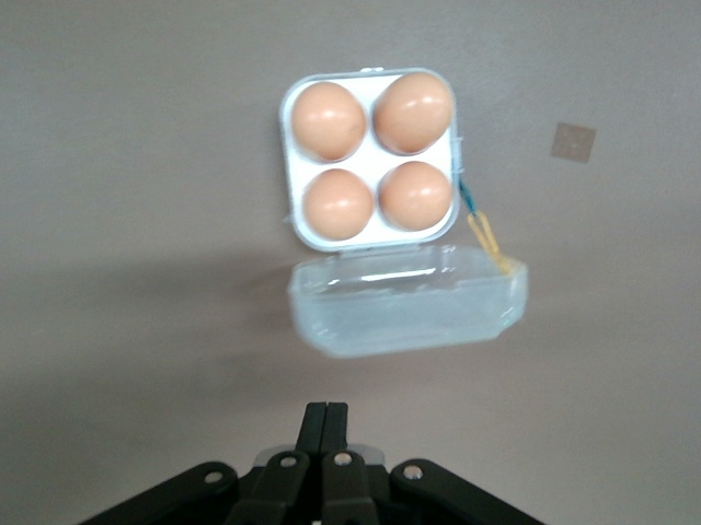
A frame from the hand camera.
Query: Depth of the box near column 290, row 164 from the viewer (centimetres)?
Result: 24.9 centimetres
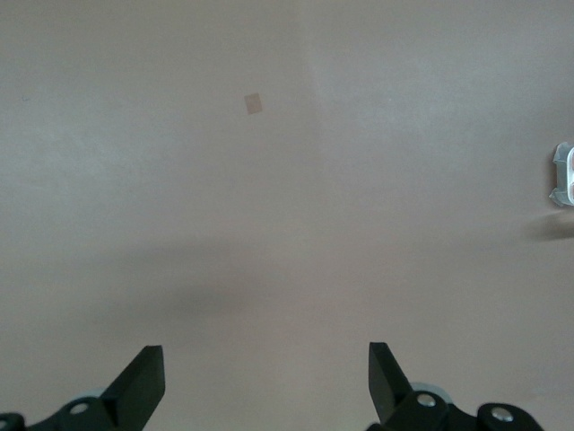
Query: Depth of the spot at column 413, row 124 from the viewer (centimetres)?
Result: 55.9 centimetres
